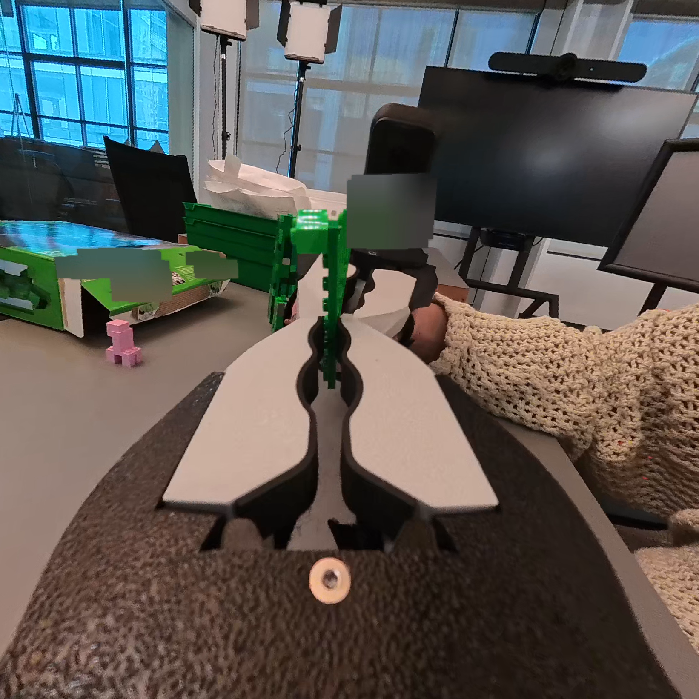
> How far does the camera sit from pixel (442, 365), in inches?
12.4
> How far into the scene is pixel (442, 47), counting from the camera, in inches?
134.1
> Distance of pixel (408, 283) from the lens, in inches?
8.3
